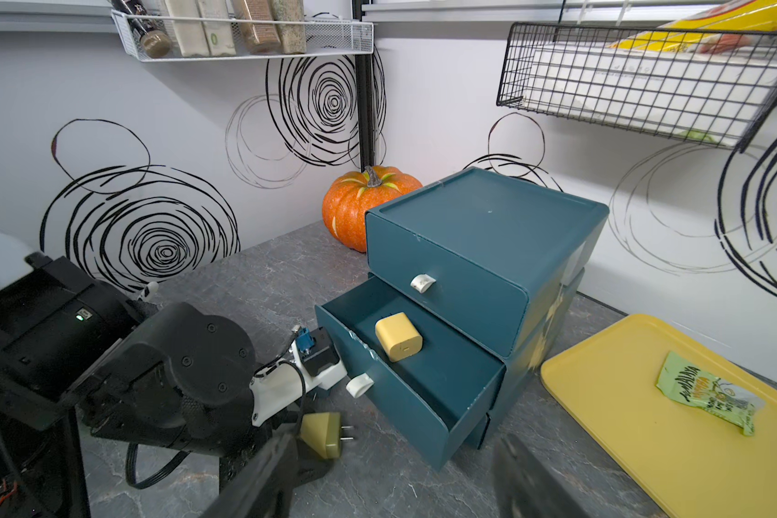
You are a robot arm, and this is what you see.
Input: If this image were split down the middle into two tiles, which tile would lack the basket at pixel (683, 85), left or right? Format: JSON
Output: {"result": "left"}
Input: Does hugging the right side of the frame give less or more clearance from the basket at pixel (683, 85) than hugging the left side? Format: JSON
Output: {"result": "less"}
